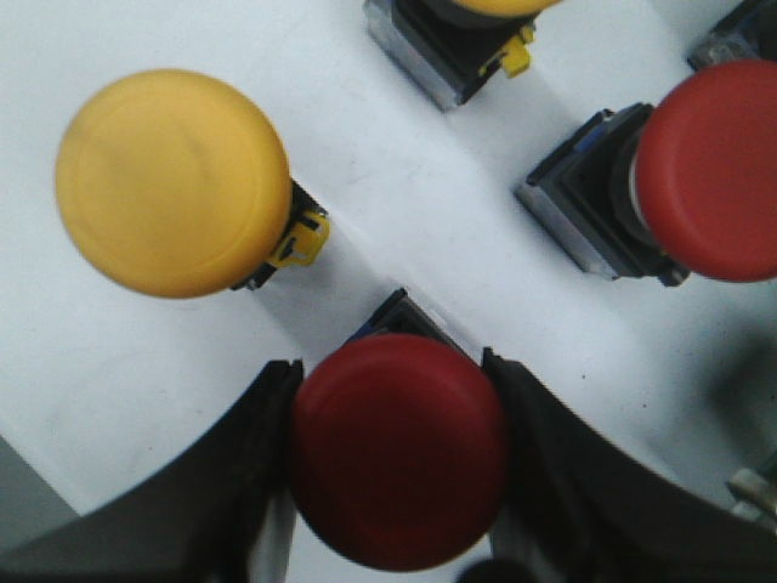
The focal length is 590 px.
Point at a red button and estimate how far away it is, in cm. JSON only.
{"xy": [708, 145], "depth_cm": 10.1}
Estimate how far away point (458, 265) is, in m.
0.175
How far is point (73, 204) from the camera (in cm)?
9.7
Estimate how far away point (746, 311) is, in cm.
18.0
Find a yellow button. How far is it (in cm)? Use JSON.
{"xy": [174, 181], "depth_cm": 9.7}
